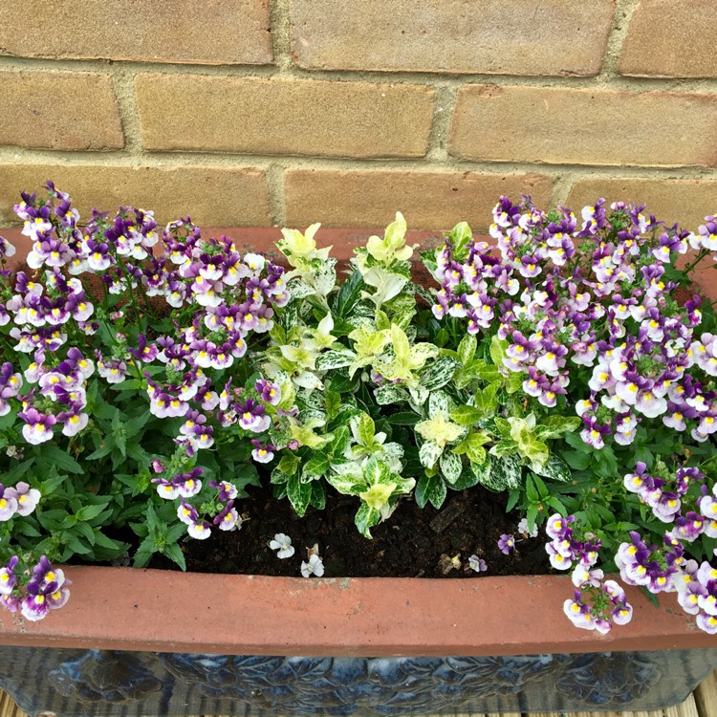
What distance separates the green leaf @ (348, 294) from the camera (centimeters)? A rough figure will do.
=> Looks like 77 cm.
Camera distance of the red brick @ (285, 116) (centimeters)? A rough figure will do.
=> Close to 78 cm.
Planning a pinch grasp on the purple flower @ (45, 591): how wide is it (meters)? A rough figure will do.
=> Somewhere near 0.03 m.
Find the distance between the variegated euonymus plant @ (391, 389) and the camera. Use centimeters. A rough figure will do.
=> It's about 74 cm away.
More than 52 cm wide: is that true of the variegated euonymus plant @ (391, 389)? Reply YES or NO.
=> NO.
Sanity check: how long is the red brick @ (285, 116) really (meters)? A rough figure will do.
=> About 0.21 m.
